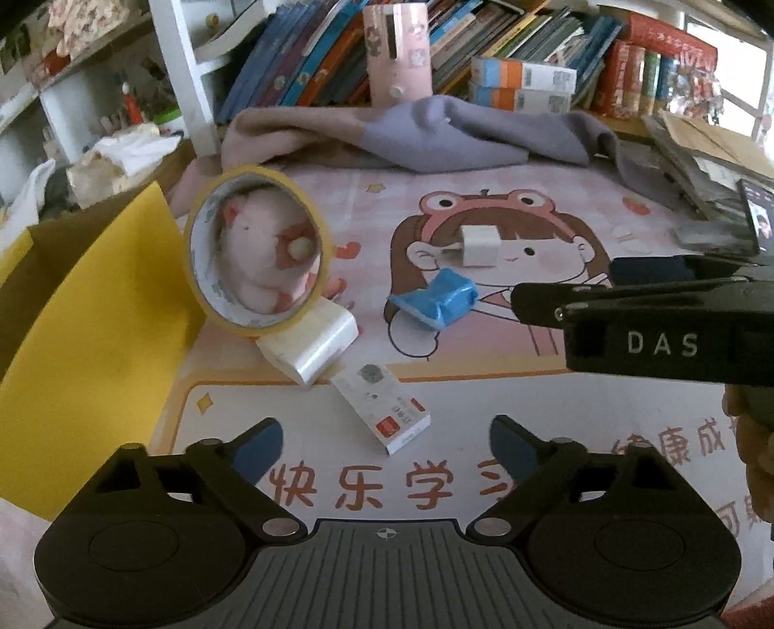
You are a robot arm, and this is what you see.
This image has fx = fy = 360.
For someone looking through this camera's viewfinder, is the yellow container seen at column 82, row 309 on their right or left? left
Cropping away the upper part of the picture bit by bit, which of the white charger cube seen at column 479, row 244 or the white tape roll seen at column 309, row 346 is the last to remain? the white tape roll
